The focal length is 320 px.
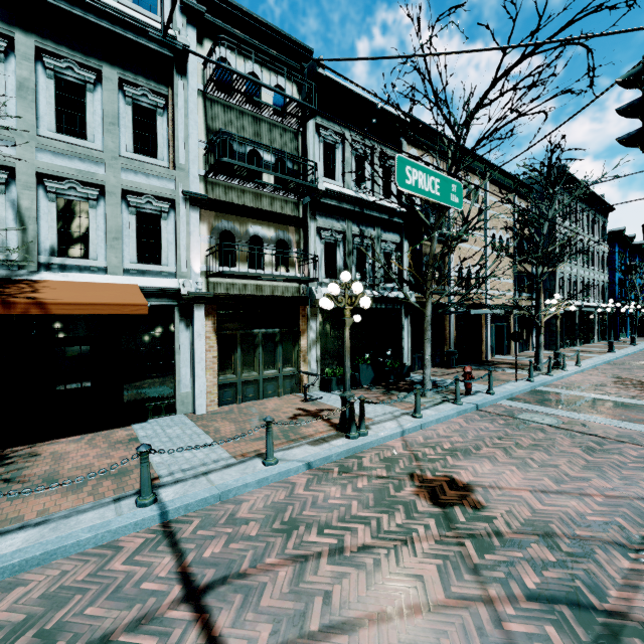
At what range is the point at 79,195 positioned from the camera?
7.71 meters

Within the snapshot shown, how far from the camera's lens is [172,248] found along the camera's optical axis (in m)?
9.02

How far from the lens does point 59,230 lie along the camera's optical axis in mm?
7547

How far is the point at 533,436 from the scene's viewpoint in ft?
24.2

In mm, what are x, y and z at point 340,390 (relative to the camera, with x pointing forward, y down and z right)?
(11719, 2509, 677)

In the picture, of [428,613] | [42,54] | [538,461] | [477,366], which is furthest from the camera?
[477,366]

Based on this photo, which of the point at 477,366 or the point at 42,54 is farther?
the point at 477,366

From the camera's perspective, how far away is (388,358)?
1427 centimetres

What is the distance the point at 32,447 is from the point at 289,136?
37.4 feet

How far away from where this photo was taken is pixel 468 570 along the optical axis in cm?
351

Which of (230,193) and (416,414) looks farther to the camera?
(230,193)

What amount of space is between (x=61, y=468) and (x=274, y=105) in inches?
470

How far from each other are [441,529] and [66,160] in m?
10.5

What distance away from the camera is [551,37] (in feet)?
24.5

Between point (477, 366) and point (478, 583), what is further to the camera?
point (477, 366)

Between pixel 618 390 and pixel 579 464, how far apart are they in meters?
8.29

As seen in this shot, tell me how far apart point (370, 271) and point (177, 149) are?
808cm

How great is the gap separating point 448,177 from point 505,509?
200 inches

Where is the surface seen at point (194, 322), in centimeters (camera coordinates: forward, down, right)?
(895, 1, -354)

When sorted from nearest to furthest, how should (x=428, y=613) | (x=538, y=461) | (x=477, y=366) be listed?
(x=428, y=613)
(x=538, y=461)
(x=477, y=366)

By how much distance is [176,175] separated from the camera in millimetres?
8906

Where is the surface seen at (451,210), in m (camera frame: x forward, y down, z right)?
(17.16, -5.92, 6.89)

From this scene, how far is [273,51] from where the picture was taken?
10695 mm
